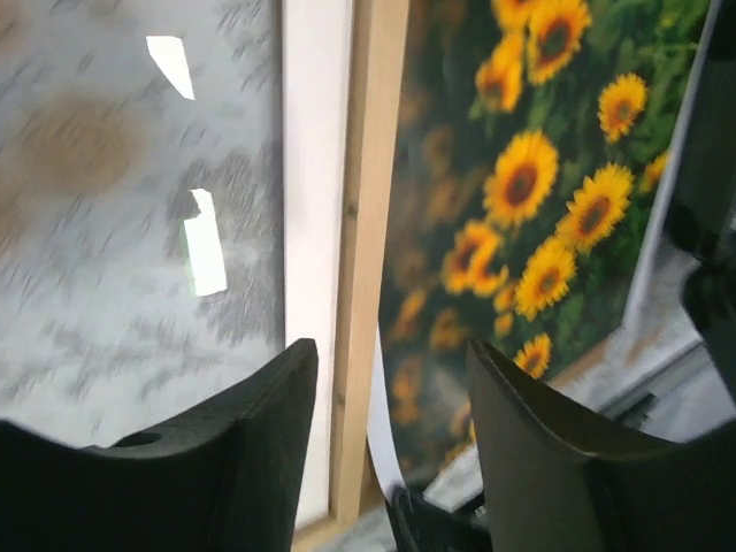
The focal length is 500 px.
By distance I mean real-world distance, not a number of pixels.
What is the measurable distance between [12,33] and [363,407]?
0.672ft

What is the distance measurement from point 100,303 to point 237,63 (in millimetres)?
95

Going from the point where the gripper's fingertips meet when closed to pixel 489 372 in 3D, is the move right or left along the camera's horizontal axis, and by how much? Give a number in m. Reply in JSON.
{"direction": "right", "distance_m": 0.019}

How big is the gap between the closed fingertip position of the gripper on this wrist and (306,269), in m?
0.080

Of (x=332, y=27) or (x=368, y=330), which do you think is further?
(x=368, y=330)

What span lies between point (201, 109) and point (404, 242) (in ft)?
0.368

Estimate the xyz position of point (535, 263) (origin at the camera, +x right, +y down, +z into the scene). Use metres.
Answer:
(0.110, -0.008, 0.319)

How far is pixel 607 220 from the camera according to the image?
34.7 cm

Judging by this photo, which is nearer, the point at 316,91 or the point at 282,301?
the point at 316,91

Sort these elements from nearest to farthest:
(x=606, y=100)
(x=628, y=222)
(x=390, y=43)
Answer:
(x=390, y=43)
(x=606, y=100)
(x=628, y=222)

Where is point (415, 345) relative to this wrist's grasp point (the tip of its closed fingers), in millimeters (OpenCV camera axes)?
(20, 20, 138)

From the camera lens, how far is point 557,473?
61mm

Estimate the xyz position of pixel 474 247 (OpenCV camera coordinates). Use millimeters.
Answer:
(60, -16, 276)

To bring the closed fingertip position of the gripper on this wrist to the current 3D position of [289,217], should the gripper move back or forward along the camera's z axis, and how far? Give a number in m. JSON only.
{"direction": "forward", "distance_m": 0.052}

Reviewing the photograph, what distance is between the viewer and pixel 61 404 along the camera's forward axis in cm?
18.7

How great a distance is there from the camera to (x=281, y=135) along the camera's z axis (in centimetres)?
18.6

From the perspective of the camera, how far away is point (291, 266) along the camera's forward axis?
0.212 metres

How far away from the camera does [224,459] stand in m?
0.069

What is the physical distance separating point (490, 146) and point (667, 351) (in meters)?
0.475

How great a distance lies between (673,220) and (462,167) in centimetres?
25.7

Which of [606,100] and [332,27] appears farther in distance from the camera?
[606,100]

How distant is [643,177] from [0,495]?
39.5 cm

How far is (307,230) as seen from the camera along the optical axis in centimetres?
20.8

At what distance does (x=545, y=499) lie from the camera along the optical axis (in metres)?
0.066

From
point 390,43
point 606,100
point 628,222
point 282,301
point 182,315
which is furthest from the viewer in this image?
point 628,222

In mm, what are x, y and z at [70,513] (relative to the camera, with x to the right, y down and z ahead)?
(-25, 20, 43)

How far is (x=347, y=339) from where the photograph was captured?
0.236m
